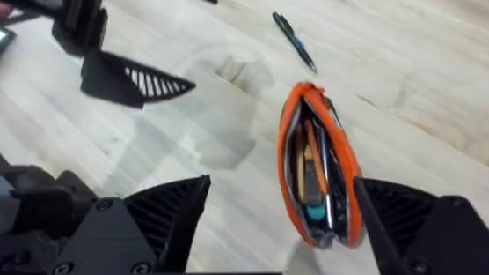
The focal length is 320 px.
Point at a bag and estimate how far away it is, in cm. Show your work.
Location: (318, 167)
Edge pixels: (315, 86), (323, 247)
Apparent size = √((323 - 315)² + (247 - 86)²) = 161 px
Physical size ≈ 20.8 cm
Distance from the camera = focal length · physical size / apparent size = 320 · 20.8 / 161 = 41.3 cm
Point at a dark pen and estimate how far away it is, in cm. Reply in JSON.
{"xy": [280, 21], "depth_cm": 56.2}
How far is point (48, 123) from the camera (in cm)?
61.2
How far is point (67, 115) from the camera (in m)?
0.609
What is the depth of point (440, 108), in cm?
46.2
